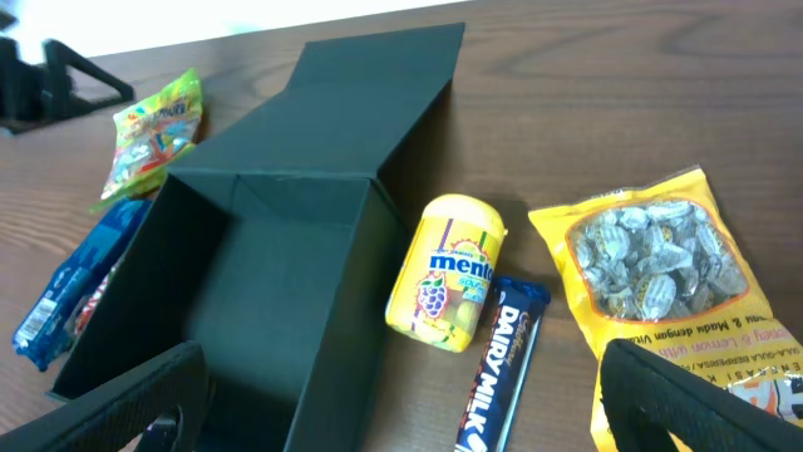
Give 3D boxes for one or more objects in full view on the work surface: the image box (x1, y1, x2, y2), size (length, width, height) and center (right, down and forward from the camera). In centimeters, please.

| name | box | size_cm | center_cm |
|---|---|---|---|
| yellow mentos container | [385, 195, 506, 352] | [9.2, 4.9, 5.8] | [3.4, 3.5, 26.7] |

